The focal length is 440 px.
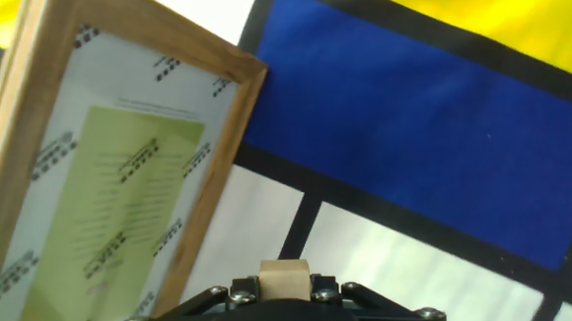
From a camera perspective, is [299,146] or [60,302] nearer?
[60,302]

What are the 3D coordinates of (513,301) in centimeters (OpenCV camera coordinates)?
(23.4, 14.5, 45.8)

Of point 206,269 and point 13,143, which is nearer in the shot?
point 13,143

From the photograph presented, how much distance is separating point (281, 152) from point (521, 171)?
24.1 cm

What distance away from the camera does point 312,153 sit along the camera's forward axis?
1.514 ft

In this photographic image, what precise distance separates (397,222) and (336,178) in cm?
7.8

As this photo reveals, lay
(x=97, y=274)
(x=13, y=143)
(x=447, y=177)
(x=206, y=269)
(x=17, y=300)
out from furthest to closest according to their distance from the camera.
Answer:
(x=206, y=269) → (x=447, y=177) → (x=97, y=274) → (x=17, y=300) → (x=13, y=143)

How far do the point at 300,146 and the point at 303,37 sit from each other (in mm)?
110

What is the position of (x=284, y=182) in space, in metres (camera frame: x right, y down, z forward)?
(-0.002, 0.023, 0.467)

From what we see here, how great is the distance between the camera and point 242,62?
0.402m

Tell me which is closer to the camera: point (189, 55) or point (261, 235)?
point (189, 55)

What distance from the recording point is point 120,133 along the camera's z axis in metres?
0.309

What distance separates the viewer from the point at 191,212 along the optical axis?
452mm

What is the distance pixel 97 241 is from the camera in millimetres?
334

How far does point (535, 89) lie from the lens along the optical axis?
43.6 centimetres

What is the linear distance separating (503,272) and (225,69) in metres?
0.344

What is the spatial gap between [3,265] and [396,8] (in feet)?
1.274

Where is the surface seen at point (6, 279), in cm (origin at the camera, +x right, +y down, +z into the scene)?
(-16.5, 7.0, 26.6)

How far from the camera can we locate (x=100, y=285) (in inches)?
14.19

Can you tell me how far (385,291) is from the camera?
1.540 ft

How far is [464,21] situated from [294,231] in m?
0.272

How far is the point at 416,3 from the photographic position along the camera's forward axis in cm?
43.7

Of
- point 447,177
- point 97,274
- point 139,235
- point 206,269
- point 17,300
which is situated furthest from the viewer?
point 206,269
